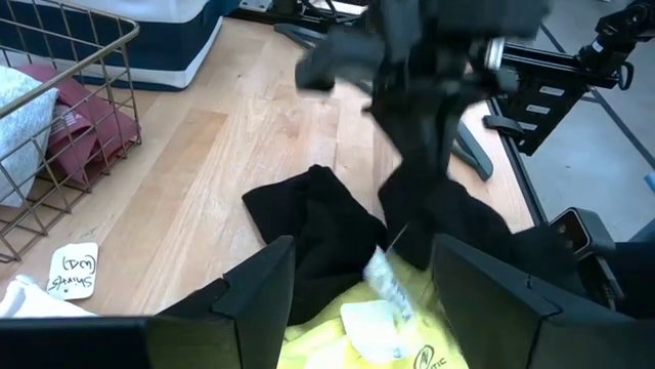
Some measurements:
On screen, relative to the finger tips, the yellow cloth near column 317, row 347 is lower.
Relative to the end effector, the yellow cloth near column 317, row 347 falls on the left.
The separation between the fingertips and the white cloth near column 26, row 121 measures 29 centimeters.
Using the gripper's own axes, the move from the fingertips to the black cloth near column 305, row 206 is 3 centimeters left, 5 centimeters down and 15 centimeters forward.
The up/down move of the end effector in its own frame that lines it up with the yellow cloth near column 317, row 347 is 9 centimeters down.
